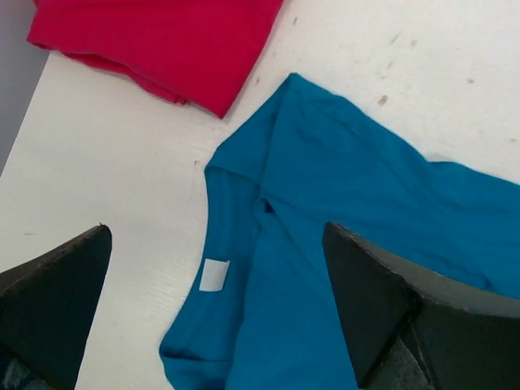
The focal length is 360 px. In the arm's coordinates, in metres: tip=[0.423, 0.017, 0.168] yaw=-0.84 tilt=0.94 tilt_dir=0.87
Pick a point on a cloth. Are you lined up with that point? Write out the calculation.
Cloth: pixel (176, 18)
Where the gripper would land, going straight down: (257, 215)
Gap right in the image ≈ -0.067 m
Gap up in the image ≈ 0.166 m
Image right, in the arm's axes = (cos(yaw), sin(yaw)) = (cos(-0.84), sin(-0.84)) = (0.667, -0.745)
Image up, in the arm's axes = (-sin(yaw), cos(yaw)) = (0.745, 0.667)
Move = gap right · image right + gap up · image up = -0.067 · (0.667, -0.745) + 0.166 · (0.745, 0.667) = (0.079, 0.161) m
Goal = tip + move = (0.423, 0.017) + (0.079, 0.161) = (0.502, 0.178) m
Distance to move = √(0.079² + 0.161²) = 0.179 m
Lined up (within 0.02 m)? 0.179 ≥ 0.02, so no
